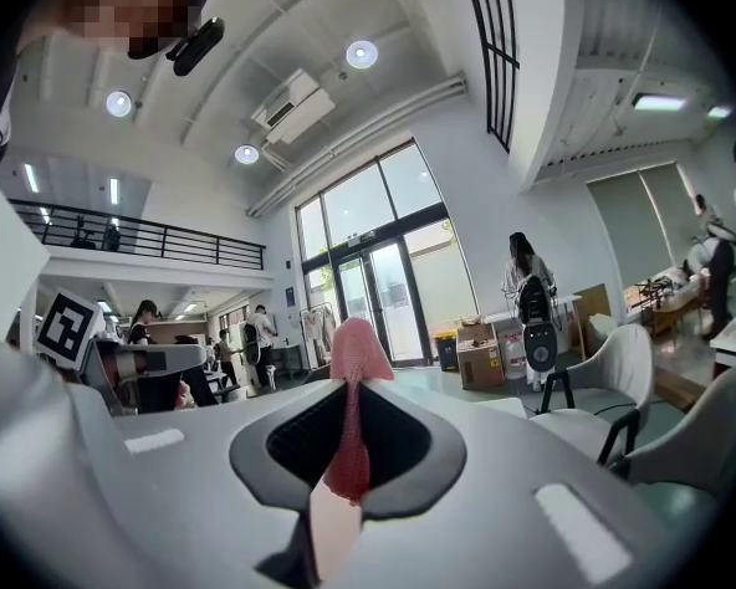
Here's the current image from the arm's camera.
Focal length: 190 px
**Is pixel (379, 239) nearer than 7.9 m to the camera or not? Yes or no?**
yes

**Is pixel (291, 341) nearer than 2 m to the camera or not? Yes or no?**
no

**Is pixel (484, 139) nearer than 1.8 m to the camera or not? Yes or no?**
no

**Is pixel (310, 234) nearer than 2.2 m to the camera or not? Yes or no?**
no

